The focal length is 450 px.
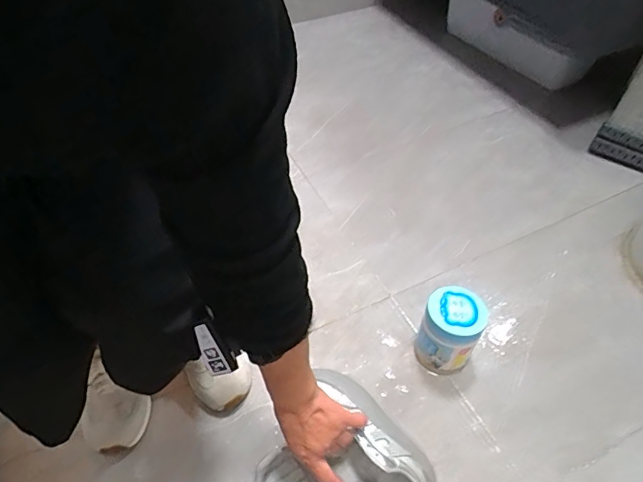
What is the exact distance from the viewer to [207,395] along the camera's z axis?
75.6 cm

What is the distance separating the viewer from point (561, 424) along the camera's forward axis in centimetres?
74.2

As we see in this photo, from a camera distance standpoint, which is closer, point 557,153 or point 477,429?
point 477,429

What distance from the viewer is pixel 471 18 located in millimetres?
1254

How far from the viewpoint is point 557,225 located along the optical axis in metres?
1.042

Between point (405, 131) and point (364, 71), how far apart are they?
0.934ft

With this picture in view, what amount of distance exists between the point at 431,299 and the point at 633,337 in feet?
1.348

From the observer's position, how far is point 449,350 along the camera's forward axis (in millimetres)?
726

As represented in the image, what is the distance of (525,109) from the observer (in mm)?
1217

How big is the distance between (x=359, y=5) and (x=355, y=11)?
2.0cm

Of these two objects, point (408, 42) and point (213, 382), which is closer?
point (213, 382)

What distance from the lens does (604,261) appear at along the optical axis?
94.5 centimetres

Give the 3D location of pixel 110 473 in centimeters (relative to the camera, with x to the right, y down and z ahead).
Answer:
(-32.7, 36.1, 70.4)

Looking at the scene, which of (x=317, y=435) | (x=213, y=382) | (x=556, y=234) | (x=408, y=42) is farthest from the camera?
(x=408, y=42)

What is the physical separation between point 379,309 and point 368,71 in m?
0.816

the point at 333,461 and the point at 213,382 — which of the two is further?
the point at 213,382

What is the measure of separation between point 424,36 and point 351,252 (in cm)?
79.7

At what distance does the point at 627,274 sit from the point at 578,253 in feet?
0.344

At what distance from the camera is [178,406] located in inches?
29.81

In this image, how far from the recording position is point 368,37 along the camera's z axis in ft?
4.929

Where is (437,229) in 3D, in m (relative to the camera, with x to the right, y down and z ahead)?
(0.271, -0.028, 1.067)

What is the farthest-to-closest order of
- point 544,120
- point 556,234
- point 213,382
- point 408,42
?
point 408,42 → point 544,120 → point 556,234 → point 213,382

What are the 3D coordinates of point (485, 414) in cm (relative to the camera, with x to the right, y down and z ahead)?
(27.0, 28.6, 74.9)
